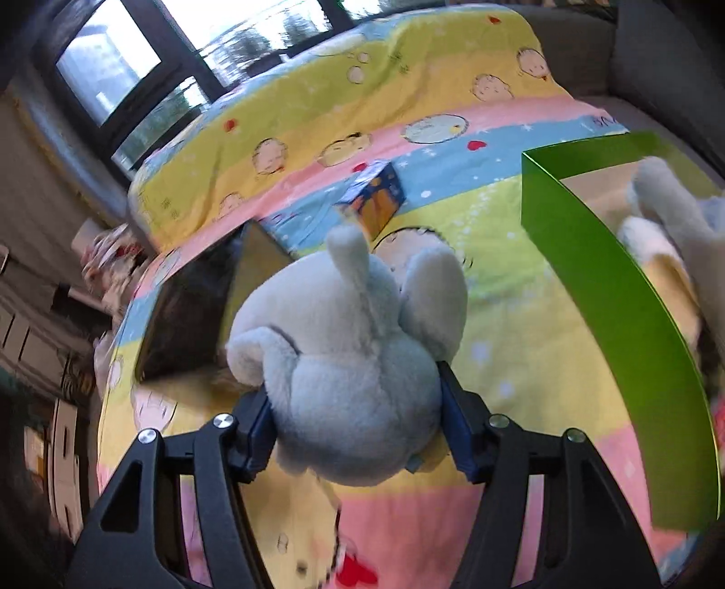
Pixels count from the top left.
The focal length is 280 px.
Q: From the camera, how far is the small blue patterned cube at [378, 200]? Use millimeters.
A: 243
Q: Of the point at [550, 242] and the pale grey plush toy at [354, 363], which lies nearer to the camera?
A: pale grey plush toy at [354, 363]
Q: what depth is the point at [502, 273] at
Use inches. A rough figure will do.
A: 7
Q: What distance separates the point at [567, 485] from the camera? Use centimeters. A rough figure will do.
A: 4
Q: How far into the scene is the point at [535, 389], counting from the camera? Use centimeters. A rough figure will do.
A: 14
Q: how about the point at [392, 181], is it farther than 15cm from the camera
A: yes
